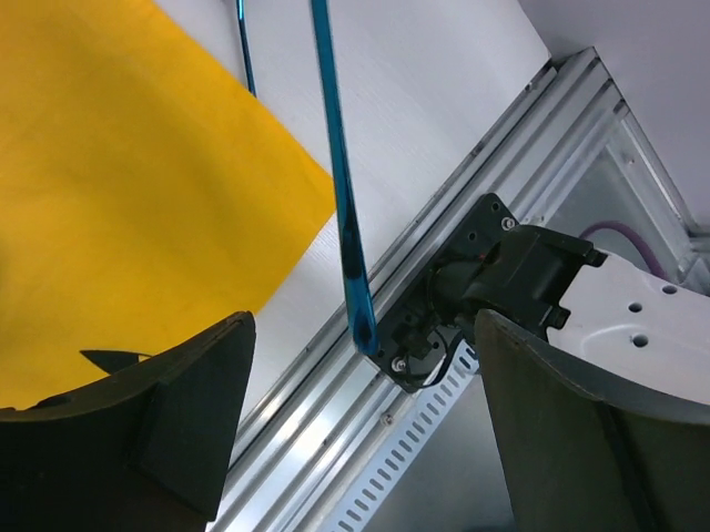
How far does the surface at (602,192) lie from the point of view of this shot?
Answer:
It's roughly 0.495 m from the lens.
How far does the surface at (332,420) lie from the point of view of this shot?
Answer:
It's roughly 0.376 m from the lens.
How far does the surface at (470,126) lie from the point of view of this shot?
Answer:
It's roughly 0.415 m from the lens.
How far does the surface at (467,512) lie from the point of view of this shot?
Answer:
It's roughly 0.442 m from the lens.
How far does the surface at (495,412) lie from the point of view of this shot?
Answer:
It's roughly 0.127 m from the lens.
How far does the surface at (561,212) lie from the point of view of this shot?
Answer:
It's roughly 0.470 m from the lens.
